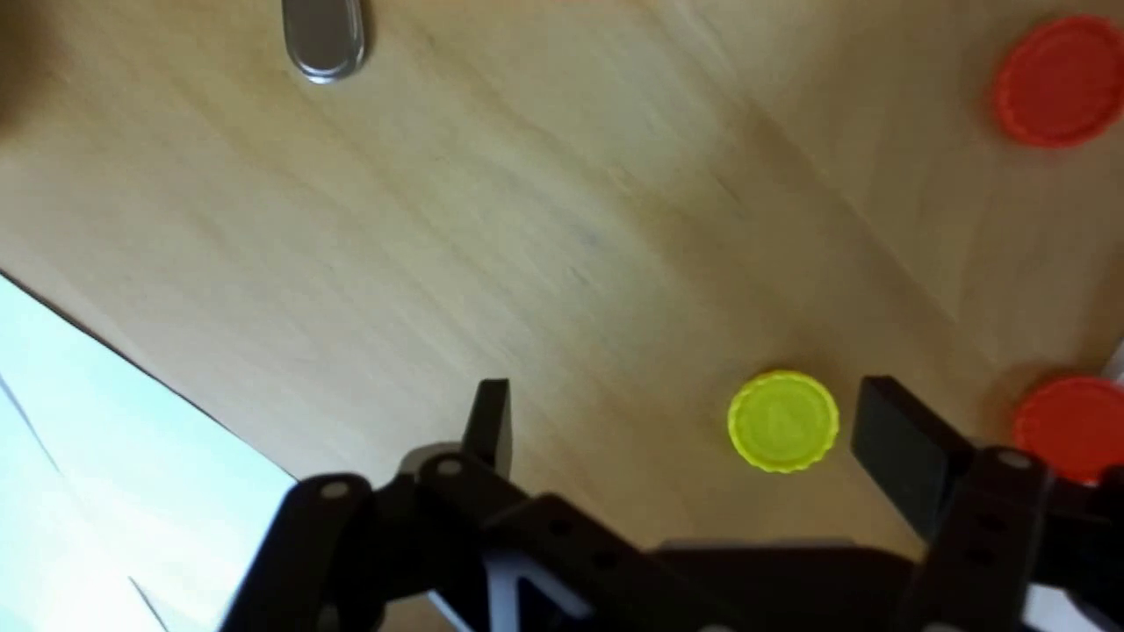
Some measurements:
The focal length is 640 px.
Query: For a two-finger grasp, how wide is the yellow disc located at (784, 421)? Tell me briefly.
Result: Around 3.3 cm, I'd say.
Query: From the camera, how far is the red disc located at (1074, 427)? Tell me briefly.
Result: 18.3 cm.
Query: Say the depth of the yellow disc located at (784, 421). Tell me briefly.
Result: I'd say 19.4 cm.
